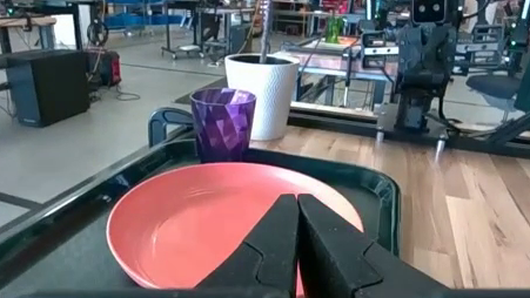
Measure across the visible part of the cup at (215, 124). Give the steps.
Physical size ≈ 7.9 cm
Opposite edges: (194, 126), (251, 123)
Apparent size = √((251 - 194)² + (126 - 123)²) = 57 px
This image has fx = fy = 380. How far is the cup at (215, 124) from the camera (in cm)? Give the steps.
Distance = focal length · physical size / apparent size = 380 · 7.9 / 57 = 52.7 cm
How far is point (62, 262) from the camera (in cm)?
36.4
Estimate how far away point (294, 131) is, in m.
0.754
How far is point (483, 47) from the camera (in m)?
0.505
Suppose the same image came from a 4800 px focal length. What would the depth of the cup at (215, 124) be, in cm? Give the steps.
Distance = focal length · physical size / apparent size = 4800 · 7.9 / 57 = 665.3 cm
